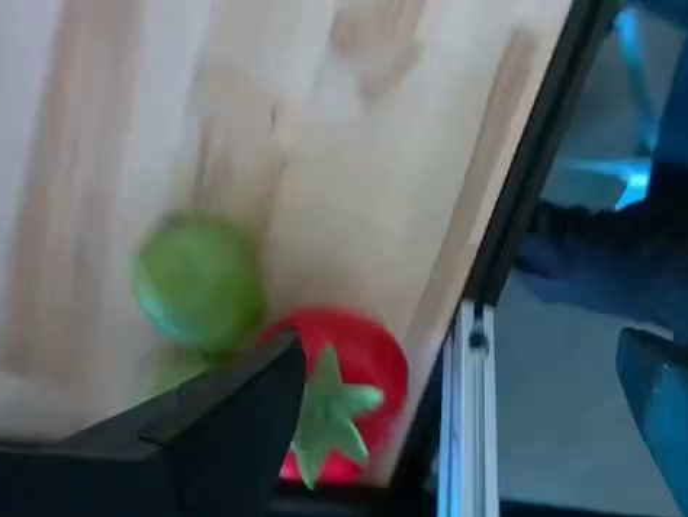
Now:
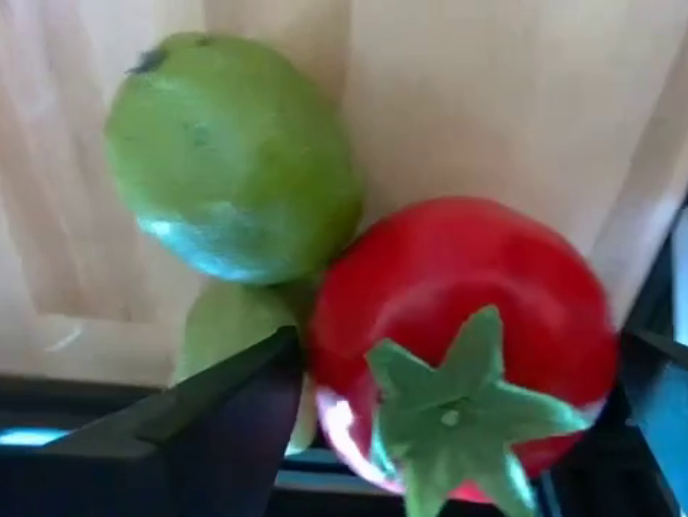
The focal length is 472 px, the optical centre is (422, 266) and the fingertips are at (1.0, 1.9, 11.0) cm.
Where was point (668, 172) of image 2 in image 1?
[438, 311]
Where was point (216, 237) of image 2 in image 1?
[184, 316]
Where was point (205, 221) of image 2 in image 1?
[182, 306]
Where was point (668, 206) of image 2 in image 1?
[438, 335]
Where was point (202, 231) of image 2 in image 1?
[178, 312]
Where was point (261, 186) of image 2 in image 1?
[218, 292]
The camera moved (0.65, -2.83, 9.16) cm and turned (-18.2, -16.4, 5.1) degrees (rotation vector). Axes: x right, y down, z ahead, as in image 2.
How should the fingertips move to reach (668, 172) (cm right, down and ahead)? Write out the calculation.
Same point in image 1: (438, 311)
Lens distortion: small
Corrected for the turn = (438, 311) rotated by (18.2, 16.4, -5.1) degrees = (579, 148)
Disparity in x = 579 − 668 = -89 px
Pixels from centre = 579 − 422 = 157 px
Depth = (focal length × move right − pixels from centre × move ahead) ÷ disparity = (472 × 0.65 − 157 × 9.16) ÷ (-89) = (306.8 − 1438.12) ÷ (-89) = -1131.32 ÷ (-89) = 12.7 cm
Right of the camera = (x − centre x) × depth ÷ focal length = (668 − 422) × 12.7 ÷ 472 = 6.6 cm
Down from the camera = (y − centre y) × depth ÷ focal length = (172 − 266) × 12.7 ÷ 472 = -2.5 cm
From the fingertips = (right, down, depth) − fingertips = (6.6, -2.5, 12.7) − (1.0, 1.9, 11.0) = (5.6, -4.4, 1.7) cm
Between the fingers? no
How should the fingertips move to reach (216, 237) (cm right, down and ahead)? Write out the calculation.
Same point in image 1: (184, 316)
Lens distortion: small
Corrected for the turn = (184, 316) rotated by (18.2, 16.4, -5.1) degrees = (333, 180)
Disparity in x = 333 − 216 = 117 px
Pixels from centre = 333 − 422 = -89 px
Depth = (focal length × move right − pixels from centre × move ahead) ÷ disparity = (472 × 0.65 − (-89) × 9.16) ÷ 117 = (306.8 − (-815.24)) ÷ 117 = 1122.04 ÷ 117 = 9.6 cm
Right of the camera = (x − centre x) × depth ÷ focal length = (216 − 422) × 9.6 ÷ 472 = -4.2 cm
Down from the camera = (y − centre y) × depth ÷ focal length = (237 − 266) × 9.6 ÷ 472 = -0.6 cm
From the fingertips = (right, down, depth) − fingertips = (-4.2, -0.6, 9.6) − (1.0, 1.9, 11.0) = (-5.2, -2.5, -1.4) cm
Between the fingers? no
